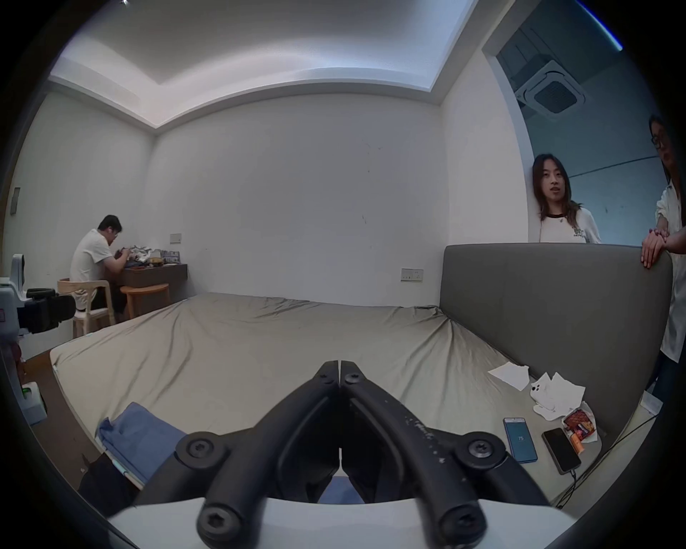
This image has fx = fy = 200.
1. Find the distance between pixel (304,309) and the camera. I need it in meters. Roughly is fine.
Maybe 1.32m.
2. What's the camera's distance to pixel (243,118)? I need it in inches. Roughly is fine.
Looks like 54in.
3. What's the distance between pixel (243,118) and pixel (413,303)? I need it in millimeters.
I'd say 2257mm.
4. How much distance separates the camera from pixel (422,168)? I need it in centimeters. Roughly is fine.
Its depth is about 140cm.
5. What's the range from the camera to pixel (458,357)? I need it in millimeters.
716mm, roughly.
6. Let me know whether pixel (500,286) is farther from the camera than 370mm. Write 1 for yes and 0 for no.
1
